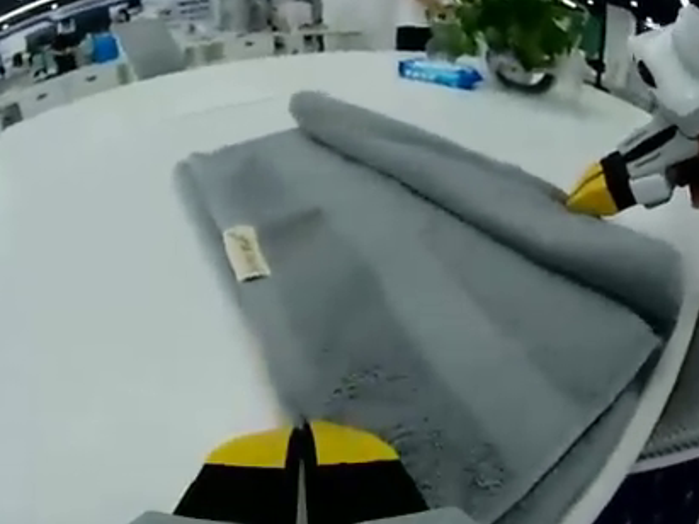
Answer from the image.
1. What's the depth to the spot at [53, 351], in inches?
5.1 inches
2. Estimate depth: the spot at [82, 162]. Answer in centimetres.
32.1 centimetres
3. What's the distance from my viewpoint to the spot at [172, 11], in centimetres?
385.9 centimetres
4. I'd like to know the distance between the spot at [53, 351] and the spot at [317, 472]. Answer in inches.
5.8 inches
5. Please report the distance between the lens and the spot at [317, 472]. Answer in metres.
0.076 metres
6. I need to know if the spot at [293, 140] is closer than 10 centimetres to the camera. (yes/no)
no
